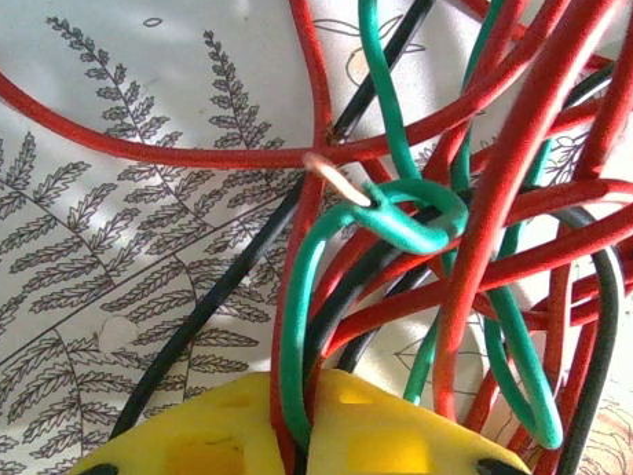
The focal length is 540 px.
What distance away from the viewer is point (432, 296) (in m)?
0.081

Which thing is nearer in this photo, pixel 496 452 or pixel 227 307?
pixel 496 452

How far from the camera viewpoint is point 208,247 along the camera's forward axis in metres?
0.098

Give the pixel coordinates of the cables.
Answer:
(186,157)

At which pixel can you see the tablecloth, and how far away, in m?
[7, 288], 0.093 m

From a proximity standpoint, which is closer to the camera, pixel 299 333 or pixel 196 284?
pixel 299 333

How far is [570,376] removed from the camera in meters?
0.103

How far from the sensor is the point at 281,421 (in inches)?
3.00

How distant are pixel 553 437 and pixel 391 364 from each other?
0.094ft

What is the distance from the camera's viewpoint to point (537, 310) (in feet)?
0.340

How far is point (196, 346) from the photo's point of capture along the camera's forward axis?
98 millimetres

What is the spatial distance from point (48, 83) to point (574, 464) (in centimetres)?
11.5

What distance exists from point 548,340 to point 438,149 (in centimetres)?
4.0

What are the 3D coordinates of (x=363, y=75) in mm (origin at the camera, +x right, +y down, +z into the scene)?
(9, -31, 100)

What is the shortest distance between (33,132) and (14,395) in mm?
47

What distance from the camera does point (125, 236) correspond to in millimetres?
95

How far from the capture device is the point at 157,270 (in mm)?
96

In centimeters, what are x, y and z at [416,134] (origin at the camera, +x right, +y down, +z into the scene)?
(1.7, -1.8, 9.1)

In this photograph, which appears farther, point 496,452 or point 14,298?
point 14,298
